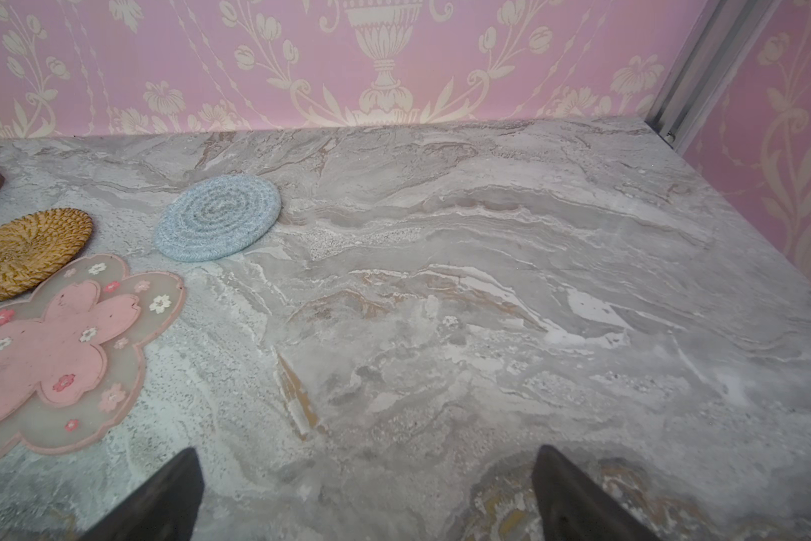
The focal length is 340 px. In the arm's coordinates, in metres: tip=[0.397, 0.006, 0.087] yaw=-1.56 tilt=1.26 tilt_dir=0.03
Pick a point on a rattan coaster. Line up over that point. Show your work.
Rattan coaster: pixel (23, 250)
Going straight down, the gripper lands at: (374, 529)
Error right in the image ≈ -0.287 m
Error up in the image ≈ 0.177 m
Image right, in the arm's axes = (cos(yaw), sin(yaw)) = (cos(-1.56), sin(-1.56)) = (0.011, -1.000)
Image up, in the arm's axes = (-sin(yaw), cos(yaw)) = (1.000, 0.011)
Move = error right · image right + error up · image up = -0.287 · (0.011, -1.000) + 0.177 · (1.000, 0.011) = (0.174, 0.289) m
New position = tip + move = (0.397, 0.006) + (0.174, 0.289) = (0.571, 0.295) m
Length of the move = √(0.174² + 0.289²) = 0.337 m
Lined up before the move (within 0.02 m)? 0.337 ≥ 0.02, so no
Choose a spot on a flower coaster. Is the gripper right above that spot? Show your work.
Flower coaster: pixel (37, 373)
Going straight down, the gripper lands at: (374, 529)
Error right in the image ≈ -0.205 m
Error up in the image ≈ 0.073 m
Image right, in the arm's axes = (cos(yaw), sin(yaw)) = (cos(-1.56), sin(-1.56)) = (0.011, -1.000)
Image up, in the arm's axes = (-sin(yaw), cos(yaw)) = (1.000, 0.011)
Move = error right · image right + error up · image up = -0.205 · (0.011, -1.000) + 0.073 · (1.000, 0.011) = (0.071, 0.206) m
New position = tip + move = (0.397, 0.006) + (0.071, 0.206) = (0.468, 0.212) m
Length of the move = √(0.071² + 0.206²) = 0.218 m
Lined up (within 0.02 m)? 0.218 ≥ 0.02, so no
